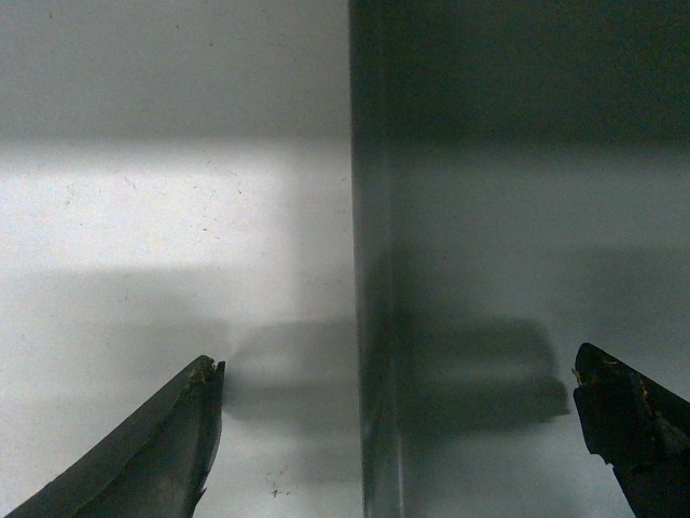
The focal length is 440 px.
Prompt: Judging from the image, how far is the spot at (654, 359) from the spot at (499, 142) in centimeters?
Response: It comes to 6.9 cm.

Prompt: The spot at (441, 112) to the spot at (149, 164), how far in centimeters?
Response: Approximately 7.6 cm.

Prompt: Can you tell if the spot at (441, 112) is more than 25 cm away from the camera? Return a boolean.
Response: False

